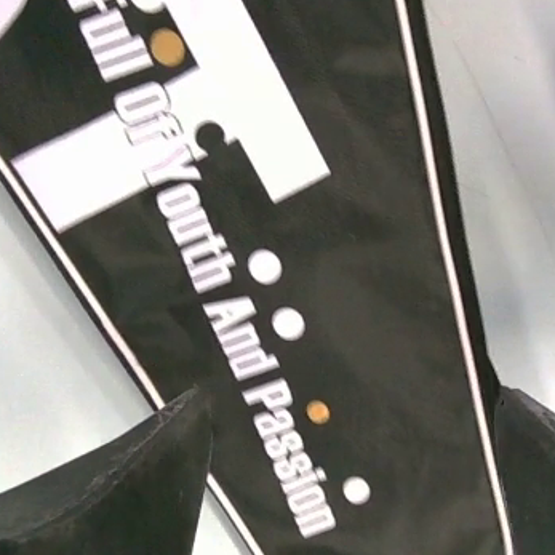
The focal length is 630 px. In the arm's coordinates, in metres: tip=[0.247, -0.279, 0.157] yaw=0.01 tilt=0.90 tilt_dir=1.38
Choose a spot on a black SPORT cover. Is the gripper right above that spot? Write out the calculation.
Black SPORT cover: pixel (213, 127)
Where the gripper would land: (296, 376)
Offset right in the image ≈ -0.031 m
Offset up in the image ≈ 0.094 m
Image right, in the arm's axes = (cos(yaw), sin(yaw)) = (cos(0.01), sin(0.01)) = (1.000, 0.010)
Image up, in the arm's axes = (-sin(yaw), cos(yaw)) = (-0.010, 1.000)
Move = offset right · image right + offset up · image up = -0.031 · (1.000, 0.010) + 0.094 · (-0.010, 1.000) = (-0.032, 0.094) m
New position = tip + move = (0.247, -0.279) + (-0.032, 0.094) = (0.215, -0.185) m
Distance to move = √((-0.032)² + 0.094²) = 0.099 m
Lined up (within 0.02 m)? 0.099 ≥ 0.02, so no
